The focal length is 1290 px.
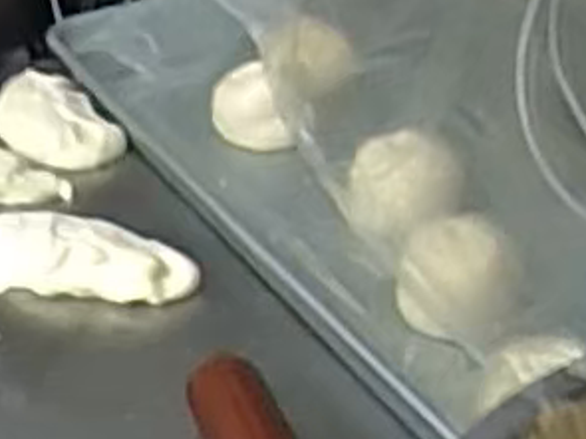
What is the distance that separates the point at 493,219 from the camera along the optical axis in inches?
28.15

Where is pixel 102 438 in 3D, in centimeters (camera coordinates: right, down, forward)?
(-9.9, 11.4, 66.4)

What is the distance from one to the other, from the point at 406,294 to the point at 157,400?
15.2cm

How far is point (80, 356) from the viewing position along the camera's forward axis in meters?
0.730

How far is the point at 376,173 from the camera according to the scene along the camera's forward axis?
78.6cm

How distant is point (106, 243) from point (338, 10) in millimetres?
327

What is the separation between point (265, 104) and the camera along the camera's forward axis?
891 millimetres

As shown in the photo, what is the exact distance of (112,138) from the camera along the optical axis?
91.3 centimetres

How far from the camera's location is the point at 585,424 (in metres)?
0.539

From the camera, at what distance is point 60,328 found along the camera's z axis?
76.0cm

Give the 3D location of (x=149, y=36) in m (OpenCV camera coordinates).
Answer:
(-0.109, -0.139, 0.981)

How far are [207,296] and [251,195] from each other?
0.329ft

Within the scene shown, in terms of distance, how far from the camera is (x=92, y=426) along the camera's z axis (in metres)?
0.672

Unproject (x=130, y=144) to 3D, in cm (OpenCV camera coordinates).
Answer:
(-11.5, -5.3, 90.6)

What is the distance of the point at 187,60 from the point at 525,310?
42.5 centimetres

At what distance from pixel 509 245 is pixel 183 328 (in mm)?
192

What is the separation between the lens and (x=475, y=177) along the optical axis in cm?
72.9
